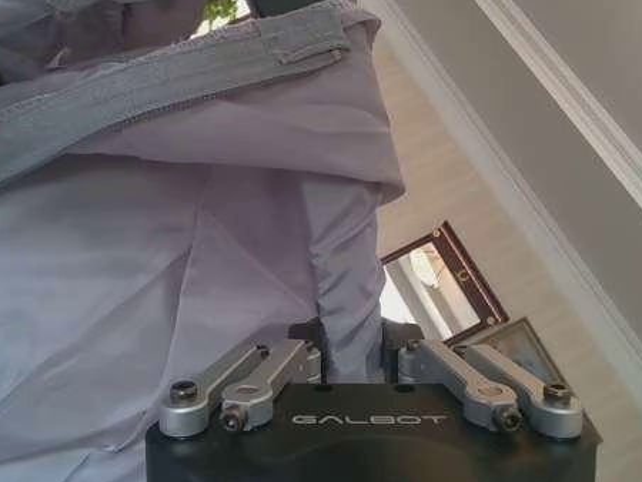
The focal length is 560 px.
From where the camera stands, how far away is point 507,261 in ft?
12.20

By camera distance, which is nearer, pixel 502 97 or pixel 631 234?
pixel 631 234

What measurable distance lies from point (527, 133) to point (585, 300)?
44.72 inches

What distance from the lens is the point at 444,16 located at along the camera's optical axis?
371.0 centimetres

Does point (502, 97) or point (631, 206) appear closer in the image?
point (631, 206)

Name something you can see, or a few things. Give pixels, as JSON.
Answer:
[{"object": "jacket", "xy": [89, 261]}]

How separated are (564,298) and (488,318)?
51.6 centimetres

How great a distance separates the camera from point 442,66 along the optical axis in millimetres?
4119

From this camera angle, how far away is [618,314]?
137.77 inches

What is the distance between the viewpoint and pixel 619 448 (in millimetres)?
3300

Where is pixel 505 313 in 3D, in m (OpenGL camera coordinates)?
(1.175, -0.455, -3.574)

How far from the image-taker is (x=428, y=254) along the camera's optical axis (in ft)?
12.28

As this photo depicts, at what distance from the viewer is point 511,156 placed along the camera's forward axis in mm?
3819

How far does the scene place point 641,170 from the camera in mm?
2727

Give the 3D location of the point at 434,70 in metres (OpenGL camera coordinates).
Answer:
(0.876, 1.321, -4.234)

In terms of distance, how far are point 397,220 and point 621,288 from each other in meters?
1.45

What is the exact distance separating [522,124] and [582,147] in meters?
0.55

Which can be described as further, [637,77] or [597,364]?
[597,364]
